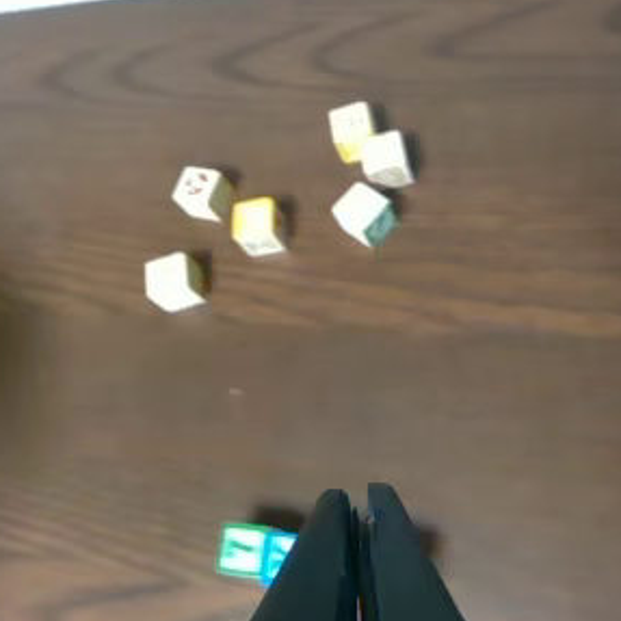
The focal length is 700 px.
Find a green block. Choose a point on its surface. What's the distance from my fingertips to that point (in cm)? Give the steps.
Where the fingertips would meet: pixel (342, 545), depth ≈ 9.5 cm
Green block: pixel (243, 537), depth ≈ 42.3 cm
Forward = object depth − fingertip depth = 42.3 − 9.5 = 32.8 cm
Right of the fingertips ≈ -6.0 cm
Down from the fingertips ≈ 11.6 cm
Total distance = √(forward² + right² + down²) = √(32.8² + (-6.0)² + 11.6²) = 35.3 cm
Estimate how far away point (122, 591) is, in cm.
46.5
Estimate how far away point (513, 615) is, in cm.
38.9
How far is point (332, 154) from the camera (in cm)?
55.8
